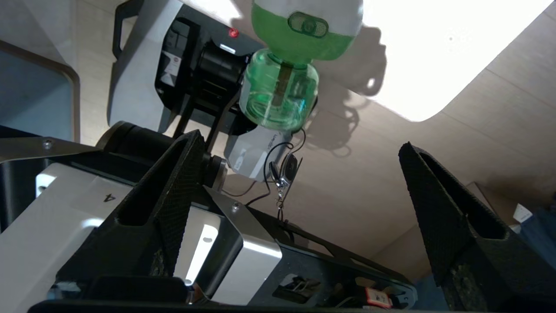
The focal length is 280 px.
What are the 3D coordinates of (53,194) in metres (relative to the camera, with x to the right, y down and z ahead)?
(-0.225, 0.037, 0.277)

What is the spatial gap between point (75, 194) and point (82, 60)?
3.484ft

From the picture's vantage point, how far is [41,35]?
1033 millimetres

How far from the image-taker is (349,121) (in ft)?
3.884

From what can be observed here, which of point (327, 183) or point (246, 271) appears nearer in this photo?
point (246, 271)

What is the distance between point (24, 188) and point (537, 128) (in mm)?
1562

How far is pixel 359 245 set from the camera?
1780 mm

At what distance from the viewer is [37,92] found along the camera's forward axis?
977 millimetres

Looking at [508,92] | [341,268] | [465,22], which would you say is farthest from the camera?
[508,92]

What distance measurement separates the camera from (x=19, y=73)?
0.996 m

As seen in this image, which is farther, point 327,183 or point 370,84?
point 327,183

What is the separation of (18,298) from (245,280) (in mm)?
226

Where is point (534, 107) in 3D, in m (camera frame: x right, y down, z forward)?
(0.969, -0.192, 1.070)

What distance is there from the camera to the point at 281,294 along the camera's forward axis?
404 millimetres

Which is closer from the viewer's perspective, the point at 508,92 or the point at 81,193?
the point at 81,193

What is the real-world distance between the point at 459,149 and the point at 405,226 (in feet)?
1.921

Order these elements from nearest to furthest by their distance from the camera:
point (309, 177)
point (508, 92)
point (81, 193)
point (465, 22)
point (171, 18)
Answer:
point (465, 22) → point (81, 193) → point (171, 18) → point (508, 92) → point (309, 177)

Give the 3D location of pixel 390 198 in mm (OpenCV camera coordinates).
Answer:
(576, 211, 1471)

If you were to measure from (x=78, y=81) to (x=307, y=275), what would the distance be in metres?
1.239

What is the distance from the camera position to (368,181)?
55.44 inches

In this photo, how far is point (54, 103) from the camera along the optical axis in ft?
3.414

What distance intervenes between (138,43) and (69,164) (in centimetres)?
57.6

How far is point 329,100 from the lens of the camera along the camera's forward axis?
44.21 inches
